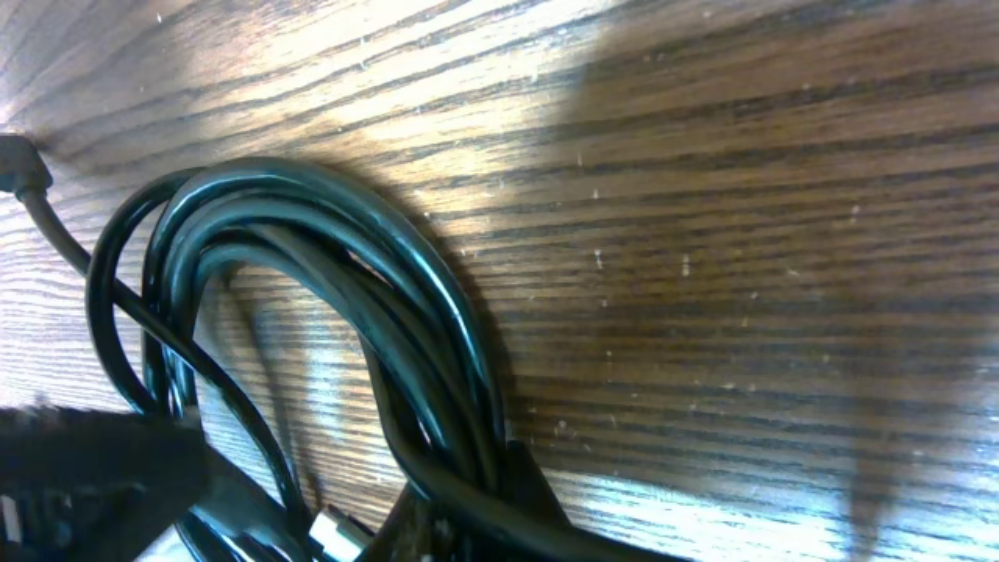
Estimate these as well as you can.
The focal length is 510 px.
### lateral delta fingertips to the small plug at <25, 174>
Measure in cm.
Left 13.2 centimeters.

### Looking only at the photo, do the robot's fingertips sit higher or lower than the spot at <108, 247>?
Lower.

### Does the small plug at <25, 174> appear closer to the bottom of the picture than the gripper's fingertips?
No.

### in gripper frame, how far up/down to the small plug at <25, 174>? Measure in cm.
Up 3.9 centimeters.

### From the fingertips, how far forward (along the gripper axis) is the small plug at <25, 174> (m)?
0.067 meters.

